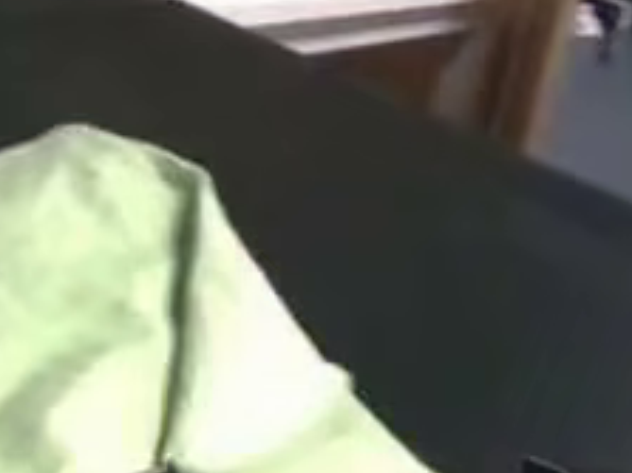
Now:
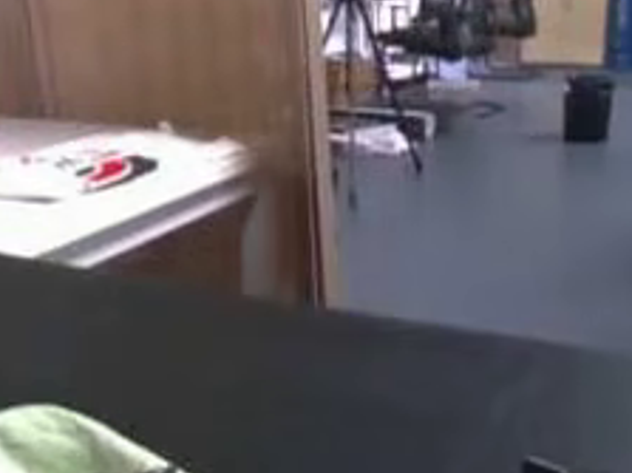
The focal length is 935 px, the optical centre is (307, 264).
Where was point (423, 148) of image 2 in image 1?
[615, 40]
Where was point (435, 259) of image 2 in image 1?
[598, 159]
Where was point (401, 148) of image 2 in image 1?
[591, 33]
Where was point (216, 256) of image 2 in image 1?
[409, 89]
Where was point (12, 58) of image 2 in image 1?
out of view
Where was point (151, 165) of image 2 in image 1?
out of view
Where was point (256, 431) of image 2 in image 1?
[500, 303]
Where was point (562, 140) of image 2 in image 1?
out of view
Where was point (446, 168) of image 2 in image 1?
out of view
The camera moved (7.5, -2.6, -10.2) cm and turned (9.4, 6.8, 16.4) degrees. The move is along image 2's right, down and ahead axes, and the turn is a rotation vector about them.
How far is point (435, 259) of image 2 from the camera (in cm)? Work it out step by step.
Same point in image 1: (598, 159)
Lens distortion: small
Corrected for the turn = (598, 159) rotated by (-9.4, -6.8, -16.4) degrees = (461, 252)
Disparity in x = 461 − 435 = 26 px
Pixels from centre = 461 − 307 = 154 px
Depth = (focal length × move right − pixels from centre × move ahead) ÷ disparity = (935 × 7.5 − 154 × (-10.2)) ÷ 26 = (7012.5 − (-1570.8)) ÷ 26 = 8583.3 ÷ 26 = 330.1 cm
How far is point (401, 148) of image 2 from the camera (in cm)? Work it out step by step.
Same point in image 1: (591, 33)
Lens distortion: small
Corrected for the turn = (591, 33) rotated by (-9.4, -6.8, -16.4) degrees = (417, 142)
Disparity in x = 417 − 401 = 16 px
Pixels from centre = 417 − 307 = 110 px
Depth = (focal length × move right − pixels from centre × move ahead) ÷ disparity = (935 × 7.5 − 110 × (-10.2)) ÷ 16 = (7012.5 − (-1122)) ÷ 16 = 8134.5 ÷ 16 = 508.4 cm
